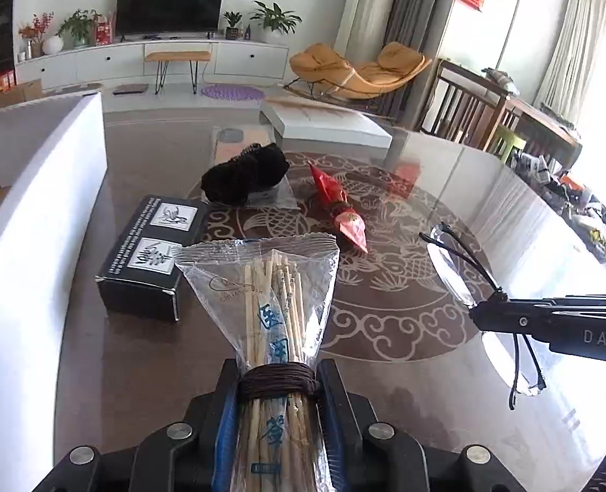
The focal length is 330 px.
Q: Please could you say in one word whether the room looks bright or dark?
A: Bright
Q: please estimate depth for the white box near 19,258
I need it in millimetres. Answer in a sentence.
A: The white box near 19,258 is at a depth of 127 mm.
Q: Estimate depth: point 460,237. I need it in millimetres. Answer in a sentence.
A: The z-distance from the camera to point 460,237 is 397 mm.
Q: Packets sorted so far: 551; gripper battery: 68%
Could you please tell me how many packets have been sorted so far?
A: 551 packets
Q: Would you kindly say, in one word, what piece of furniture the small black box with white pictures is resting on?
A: Table
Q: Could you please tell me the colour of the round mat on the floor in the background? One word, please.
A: Purple
